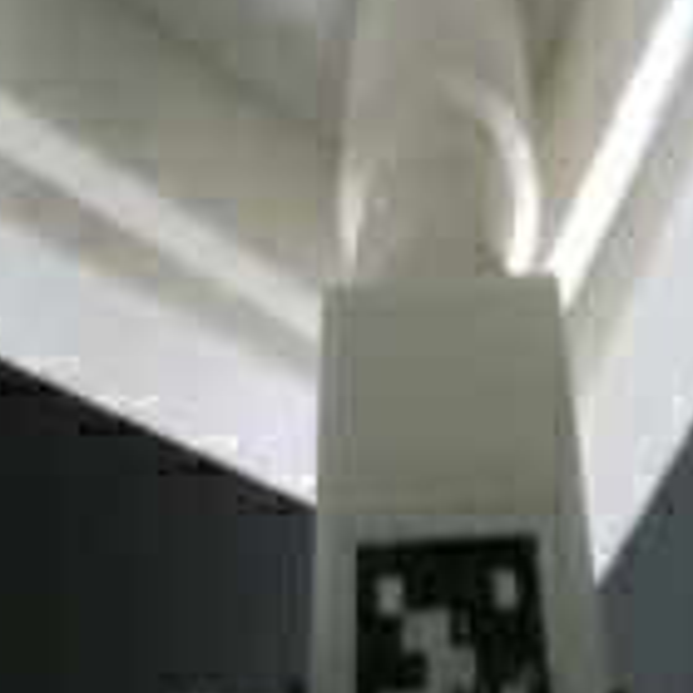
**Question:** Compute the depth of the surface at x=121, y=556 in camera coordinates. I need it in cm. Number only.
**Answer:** 21.2

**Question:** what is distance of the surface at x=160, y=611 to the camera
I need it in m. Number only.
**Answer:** 0.221

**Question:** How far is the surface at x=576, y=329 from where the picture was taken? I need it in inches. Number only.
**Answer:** 5.5

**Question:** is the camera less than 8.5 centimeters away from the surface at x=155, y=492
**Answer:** no

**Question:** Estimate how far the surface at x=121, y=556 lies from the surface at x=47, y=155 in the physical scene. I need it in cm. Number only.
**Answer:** 9.8

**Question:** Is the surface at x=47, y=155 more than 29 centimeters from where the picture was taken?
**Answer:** no

